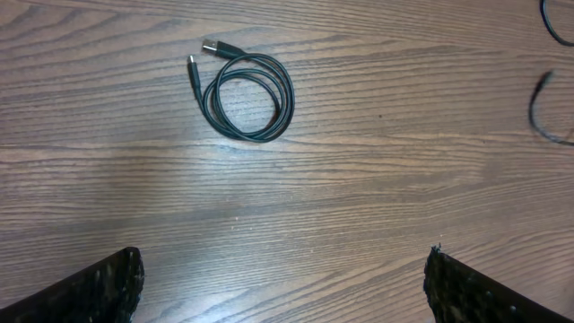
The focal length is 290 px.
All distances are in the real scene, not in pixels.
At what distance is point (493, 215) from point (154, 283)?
468 millimetres

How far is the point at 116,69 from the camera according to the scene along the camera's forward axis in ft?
0.885

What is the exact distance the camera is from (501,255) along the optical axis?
0.444m

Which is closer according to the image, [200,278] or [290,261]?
[200,278]

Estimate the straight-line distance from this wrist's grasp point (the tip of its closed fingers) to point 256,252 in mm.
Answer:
236

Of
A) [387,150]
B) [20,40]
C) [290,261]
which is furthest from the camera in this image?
[387,150]

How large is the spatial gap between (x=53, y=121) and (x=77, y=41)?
0.246 ft

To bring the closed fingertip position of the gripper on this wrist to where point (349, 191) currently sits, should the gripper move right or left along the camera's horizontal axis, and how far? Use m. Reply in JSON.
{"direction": "right", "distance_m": 0.075}

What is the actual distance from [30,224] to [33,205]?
1.8 centimetres

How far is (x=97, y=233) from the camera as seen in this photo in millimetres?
270

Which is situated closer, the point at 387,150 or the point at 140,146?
the point at 140,146

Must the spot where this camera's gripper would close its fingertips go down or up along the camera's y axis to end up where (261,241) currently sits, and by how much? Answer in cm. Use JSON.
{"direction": "down", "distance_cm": 5.4}

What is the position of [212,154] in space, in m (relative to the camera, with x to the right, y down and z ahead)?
(-0.078, -0.007, 0.301)

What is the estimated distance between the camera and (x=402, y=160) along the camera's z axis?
1.239 ft

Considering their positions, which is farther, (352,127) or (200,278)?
(352,127)

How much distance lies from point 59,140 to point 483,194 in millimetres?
526

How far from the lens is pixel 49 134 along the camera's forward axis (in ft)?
0.837

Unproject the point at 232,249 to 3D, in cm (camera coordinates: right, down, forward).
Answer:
(-5.9, 9.4, 31.1)

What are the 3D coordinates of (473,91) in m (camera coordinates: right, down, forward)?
(0.264, -0.101, 0.412)

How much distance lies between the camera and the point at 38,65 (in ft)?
0.823

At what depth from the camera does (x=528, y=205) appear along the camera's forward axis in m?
0.460

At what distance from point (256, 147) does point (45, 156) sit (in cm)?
19.0

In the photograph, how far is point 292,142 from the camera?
1.077 feet

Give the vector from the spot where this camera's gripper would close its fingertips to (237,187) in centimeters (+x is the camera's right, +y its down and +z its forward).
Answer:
(-5.3, -0.7, 21.5)

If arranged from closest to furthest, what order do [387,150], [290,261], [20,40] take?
[20,40], [290,261], [387,150]

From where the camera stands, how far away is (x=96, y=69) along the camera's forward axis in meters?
0.265

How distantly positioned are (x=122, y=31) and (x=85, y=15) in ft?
0.103
